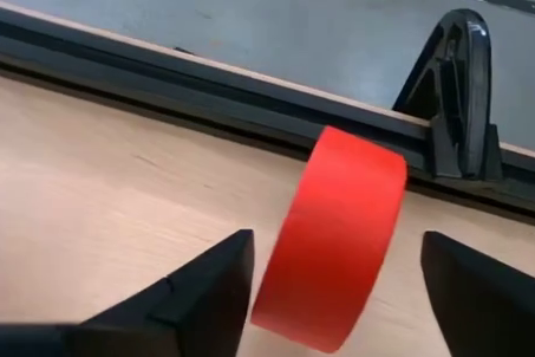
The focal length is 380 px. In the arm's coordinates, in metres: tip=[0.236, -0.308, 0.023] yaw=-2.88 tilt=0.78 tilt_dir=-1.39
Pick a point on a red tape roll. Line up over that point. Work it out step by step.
Red tape roll: at (332, 240)
Spot straight below the gripper: (343, 248)
Gap right in the picture ~ -0.006 m
Gap up in the picture ~ -0.004 m
Picture right, in the arm's axes = (cos(yaw), sin(yaw)) = (cos(-2.88), sin(-2.88)) = (-0.966, -0.259)
Picture up, in the arm's axes = (-sin(yaw), cos(yaw)) = (0.259, -0.966)
Move = gap right * picture right + gap up * picture up = -0.006 * (-0.966, -0.259) + (-0.004) * (0.259, -0.966) = (0.005, 0.005) m
New position = tip + move = (0.236, -0.308) + (0.005, 0.005) = (0.241, -0.303) m
Length of the move = sqrt(0.005**2 + 0.005**2) = 0.007 m
Already lined up (within 0.02 m)? 0.007 < 0.02, so yes
